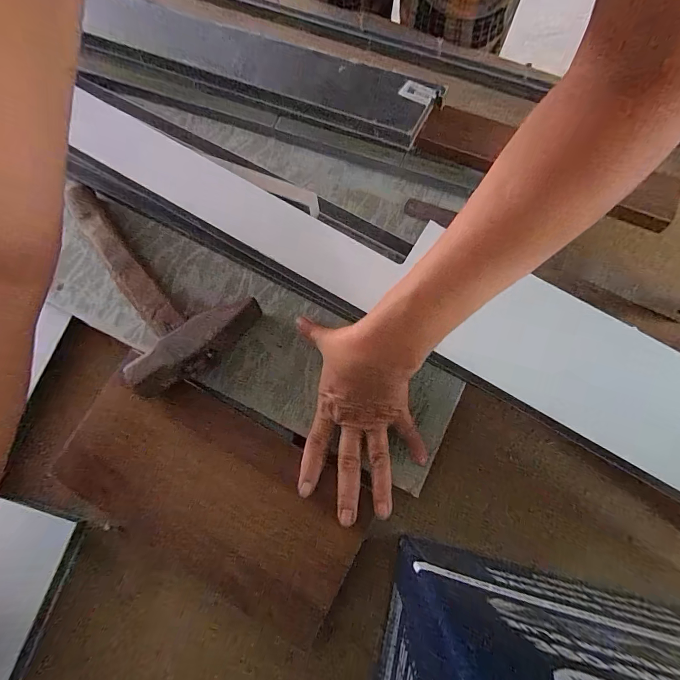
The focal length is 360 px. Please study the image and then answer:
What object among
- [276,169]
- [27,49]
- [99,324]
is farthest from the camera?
[276,169]

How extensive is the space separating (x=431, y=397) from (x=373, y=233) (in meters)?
0.177

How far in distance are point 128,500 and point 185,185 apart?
1.406ft

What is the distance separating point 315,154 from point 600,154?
288 mm

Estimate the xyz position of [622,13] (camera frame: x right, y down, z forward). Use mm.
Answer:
(142, -164, 180)

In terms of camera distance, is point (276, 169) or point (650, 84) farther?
point (276, 169)

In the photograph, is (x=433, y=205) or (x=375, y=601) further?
(x=433, y=205)

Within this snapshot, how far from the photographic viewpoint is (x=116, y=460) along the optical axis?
0.329 m

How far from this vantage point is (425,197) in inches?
15.11

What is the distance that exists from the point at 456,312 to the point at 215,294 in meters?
0.242

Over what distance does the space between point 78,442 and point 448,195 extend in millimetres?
432

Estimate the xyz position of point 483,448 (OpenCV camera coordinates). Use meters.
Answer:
(0.135, 0.102, 0.341)

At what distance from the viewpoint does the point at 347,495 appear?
29.7 centimetres

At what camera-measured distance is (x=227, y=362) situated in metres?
0.346

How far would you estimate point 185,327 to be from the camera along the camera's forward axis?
1.055ft

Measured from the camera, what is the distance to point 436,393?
0.336 meters

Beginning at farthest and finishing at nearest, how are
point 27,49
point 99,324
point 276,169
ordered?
point 276,169
point 99,324
point 27,49

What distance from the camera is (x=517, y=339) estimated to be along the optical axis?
1.699 feet

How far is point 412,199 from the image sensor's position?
0.383m

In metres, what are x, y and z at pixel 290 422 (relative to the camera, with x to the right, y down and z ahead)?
(-0.046, 0.077, 0.335)

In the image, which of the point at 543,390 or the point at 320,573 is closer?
the point at 320,573

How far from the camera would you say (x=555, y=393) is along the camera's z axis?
452mm

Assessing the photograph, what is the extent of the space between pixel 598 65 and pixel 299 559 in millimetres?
390
